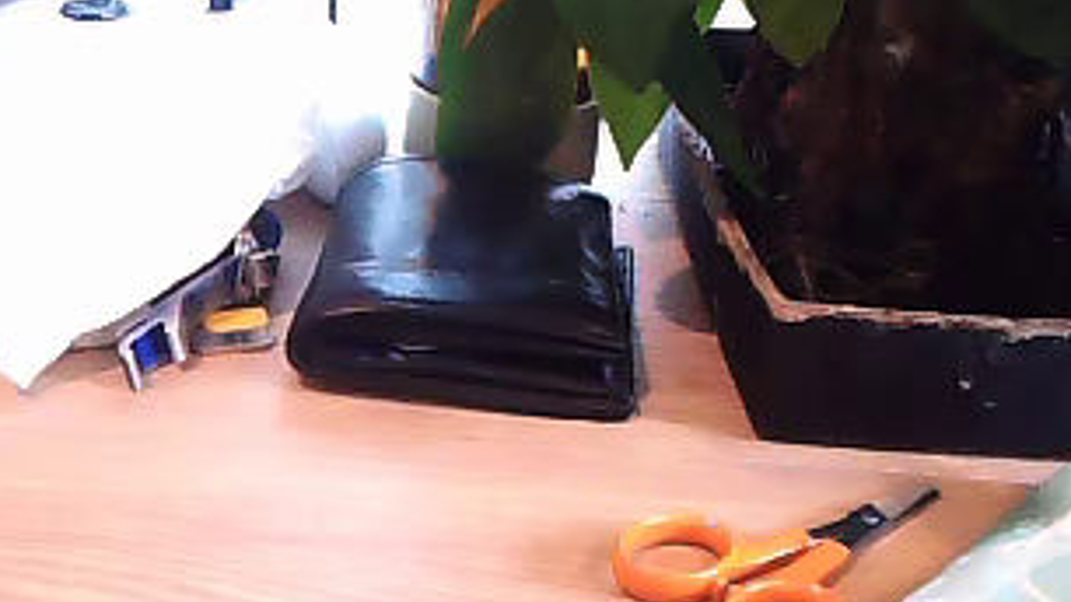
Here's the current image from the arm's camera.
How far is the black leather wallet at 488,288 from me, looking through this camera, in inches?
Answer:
17.0
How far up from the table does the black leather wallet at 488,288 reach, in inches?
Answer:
1.0
